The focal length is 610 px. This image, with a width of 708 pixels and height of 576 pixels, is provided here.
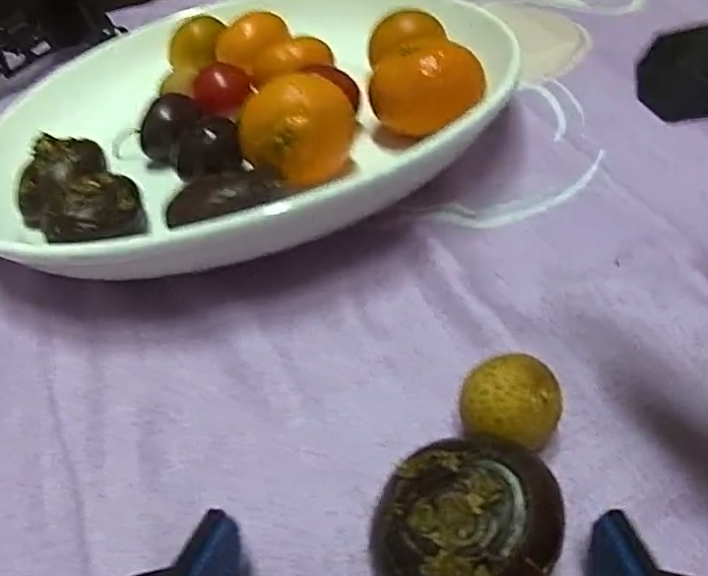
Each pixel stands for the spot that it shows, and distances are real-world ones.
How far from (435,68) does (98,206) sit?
0.422 ft

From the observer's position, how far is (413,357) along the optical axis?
0.538 feet

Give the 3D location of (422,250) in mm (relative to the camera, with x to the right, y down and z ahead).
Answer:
(22, -12, 194)

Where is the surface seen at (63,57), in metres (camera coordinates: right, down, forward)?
(-0.243, -0.196, 0.438)

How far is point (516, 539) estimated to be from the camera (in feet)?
0.336

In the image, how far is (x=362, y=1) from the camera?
32.6 centimetres

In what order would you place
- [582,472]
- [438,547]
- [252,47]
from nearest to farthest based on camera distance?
[438,547] → [582,472] → [252,47]

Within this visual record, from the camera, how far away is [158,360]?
0.578 ft

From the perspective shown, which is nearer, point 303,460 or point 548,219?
point 303,460

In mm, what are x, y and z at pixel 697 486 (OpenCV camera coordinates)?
(82, 46, 122)

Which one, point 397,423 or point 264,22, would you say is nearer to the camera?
point 397,423

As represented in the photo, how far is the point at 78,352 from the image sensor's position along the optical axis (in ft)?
0.602

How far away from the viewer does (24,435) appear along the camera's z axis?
161mm

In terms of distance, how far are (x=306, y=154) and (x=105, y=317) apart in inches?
3.41

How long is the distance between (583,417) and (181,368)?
113 mm

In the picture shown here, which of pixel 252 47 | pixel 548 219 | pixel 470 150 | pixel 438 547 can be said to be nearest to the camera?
pixel 438 547

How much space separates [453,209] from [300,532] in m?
0.123

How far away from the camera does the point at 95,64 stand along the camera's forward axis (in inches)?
12.40

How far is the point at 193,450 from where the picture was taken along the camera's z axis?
0.151 m

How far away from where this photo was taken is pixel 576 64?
0.292m

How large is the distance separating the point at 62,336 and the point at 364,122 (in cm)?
14.7

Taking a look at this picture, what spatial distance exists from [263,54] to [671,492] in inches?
9.37
